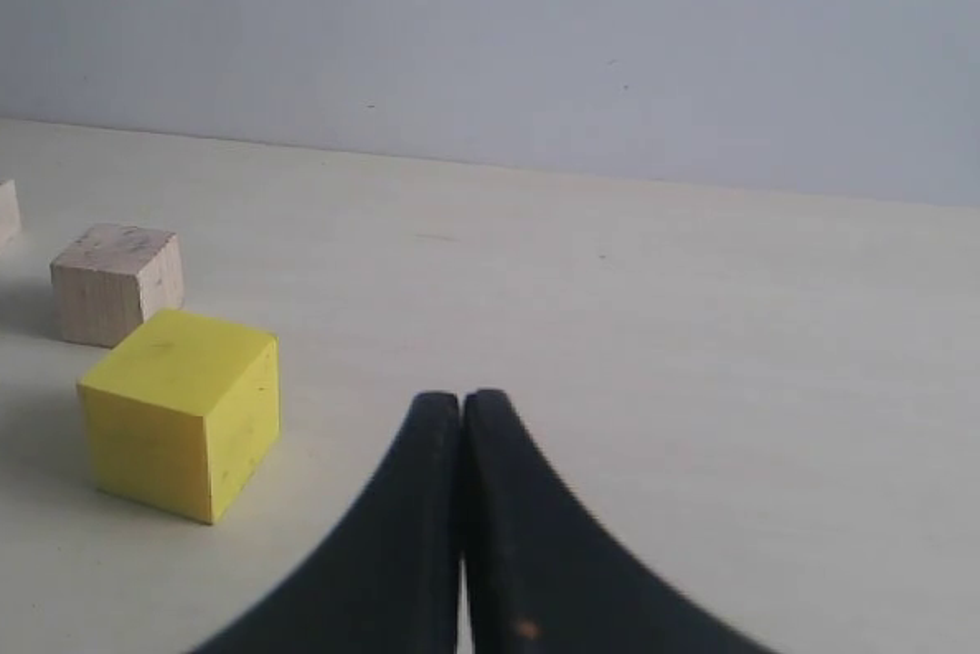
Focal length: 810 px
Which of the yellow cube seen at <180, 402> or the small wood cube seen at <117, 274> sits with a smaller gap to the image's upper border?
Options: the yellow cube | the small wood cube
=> the small wood cube
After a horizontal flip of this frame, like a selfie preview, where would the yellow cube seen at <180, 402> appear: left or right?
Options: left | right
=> right
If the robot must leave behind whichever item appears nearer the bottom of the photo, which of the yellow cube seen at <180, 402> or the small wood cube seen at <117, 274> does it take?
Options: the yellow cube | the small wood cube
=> the small wood cube
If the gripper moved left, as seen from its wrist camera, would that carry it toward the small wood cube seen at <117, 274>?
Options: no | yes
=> yes
